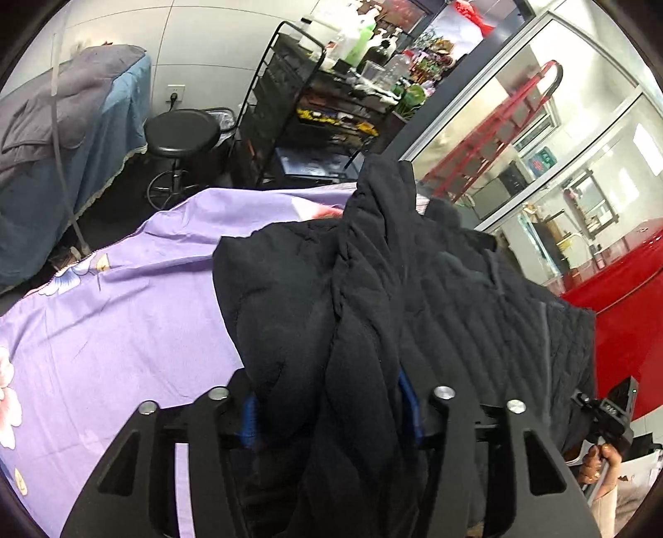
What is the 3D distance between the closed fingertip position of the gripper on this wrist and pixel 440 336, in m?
0.068

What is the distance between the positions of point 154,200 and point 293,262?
4.011 ft

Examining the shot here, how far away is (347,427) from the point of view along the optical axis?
80mm

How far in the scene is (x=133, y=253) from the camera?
0.835 feet

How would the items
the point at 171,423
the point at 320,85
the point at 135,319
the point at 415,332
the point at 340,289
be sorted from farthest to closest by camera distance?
the point at 320,85 > the point at 135,319 > the point at 415,332 > the point at 340,289 > the point at 171,423

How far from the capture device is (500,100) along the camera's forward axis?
4.098ft

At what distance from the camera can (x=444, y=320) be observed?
15.4 cm

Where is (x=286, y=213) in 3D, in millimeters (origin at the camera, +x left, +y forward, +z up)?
(62, 325, 86)

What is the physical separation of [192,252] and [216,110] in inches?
45.36

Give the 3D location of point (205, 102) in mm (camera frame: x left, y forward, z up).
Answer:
(631, 908, 869)

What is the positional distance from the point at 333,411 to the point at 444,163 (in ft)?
7.916

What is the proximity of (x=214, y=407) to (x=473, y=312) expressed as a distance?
0.178m

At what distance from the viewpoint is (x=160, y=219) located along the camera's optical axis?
11.09 inches

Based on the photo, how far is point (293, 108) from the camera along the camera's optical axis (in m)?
0.593

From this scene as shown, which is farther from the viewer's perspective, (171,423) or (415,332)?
(415,332)

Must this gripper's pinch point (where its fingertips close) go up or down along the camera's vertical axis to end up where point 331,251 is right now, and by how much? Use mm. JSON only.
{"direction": "up", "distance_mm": 48}

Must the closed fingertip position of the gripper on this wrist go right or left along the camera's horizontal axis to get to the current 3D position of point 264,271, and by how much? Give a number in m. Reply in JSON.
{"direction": "left", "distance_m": 0.030}

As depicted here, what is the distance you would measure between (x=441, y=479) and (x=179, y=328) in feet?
1.017

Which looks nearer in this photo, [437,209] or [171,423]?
[171,423]

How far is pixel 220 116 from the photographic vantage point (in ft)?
3.216

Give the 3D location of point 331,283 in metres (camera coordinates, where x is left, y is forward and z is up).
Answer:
(0.001, 0.113, -0.003)

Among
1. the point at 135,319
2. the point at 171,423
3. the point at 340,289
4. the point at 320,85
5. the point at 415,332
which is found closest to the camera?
the point at 171,423

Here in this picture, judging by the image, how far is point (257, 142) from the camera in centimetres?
81.0

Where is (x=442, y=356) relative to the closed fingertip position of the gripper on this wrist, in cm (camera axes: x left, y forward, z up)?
(-6.5, 0.4, -1.2)

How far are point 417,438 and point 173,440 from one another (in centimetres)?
7.7

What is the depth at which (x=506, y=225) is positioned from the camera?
1279 millimetres

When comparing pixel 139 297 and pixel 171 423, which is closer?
pixel 171 423
